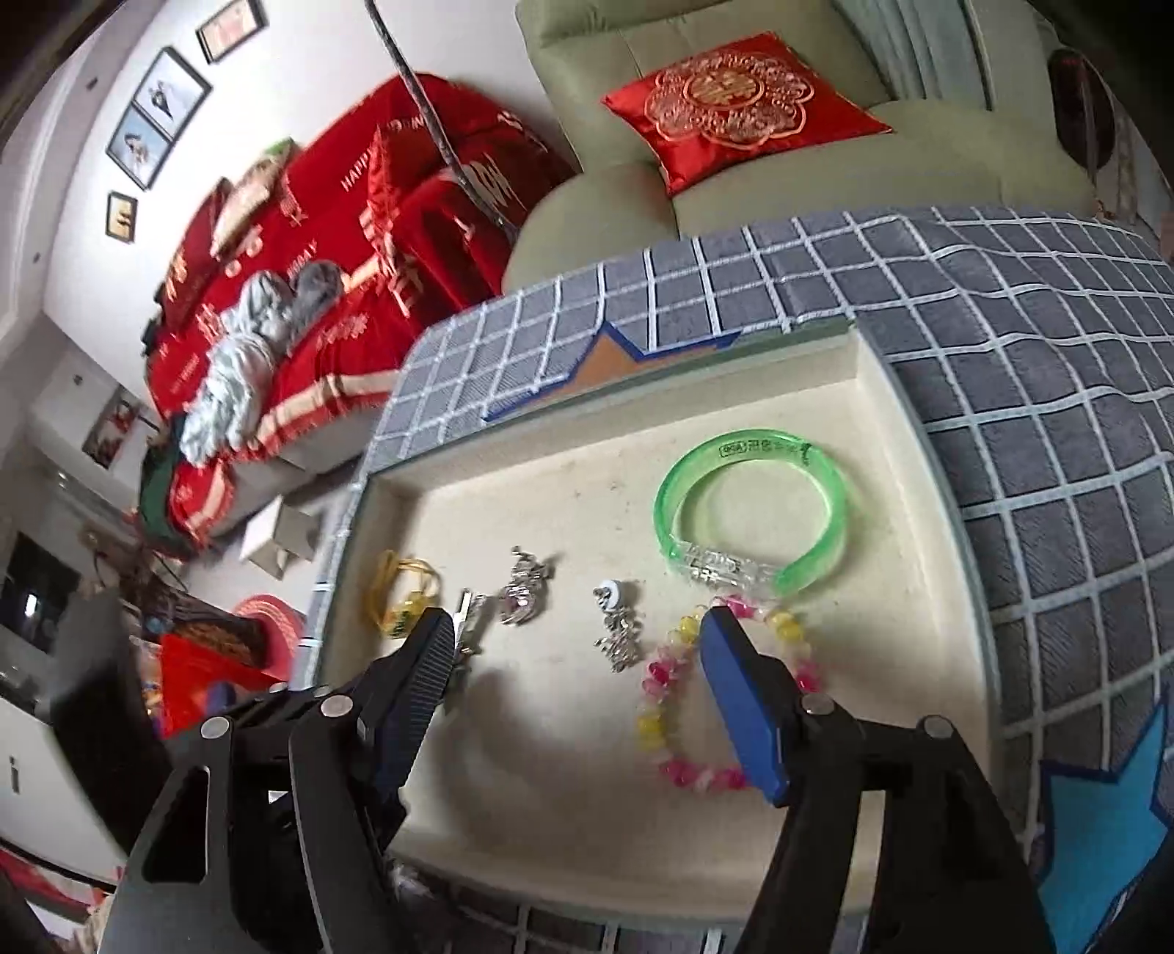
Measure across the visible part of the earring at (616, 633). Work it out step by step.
Actual size ≈ 3.6 cm
Edge pixels: (612, 580), (620, 670)
Size in the image = √((620 - 612)² + (670 - 580)²) = 90 px
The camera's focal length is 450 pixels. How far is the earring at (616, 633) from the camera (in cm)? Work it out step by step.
Distance = focal length × actual size / size in the image = 450 × 3.6 / 90 = 18.0 cm
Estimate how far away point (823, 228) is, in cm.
23.6
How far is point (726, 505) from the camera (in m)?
0.181
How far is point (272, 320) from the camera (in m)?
1.129
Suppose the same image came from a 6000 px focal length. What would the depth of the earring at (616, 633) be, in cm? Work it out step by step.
Distance = focal length × actual size / size in the image = 6000 × 3.6 / 90 = 240.0 cm
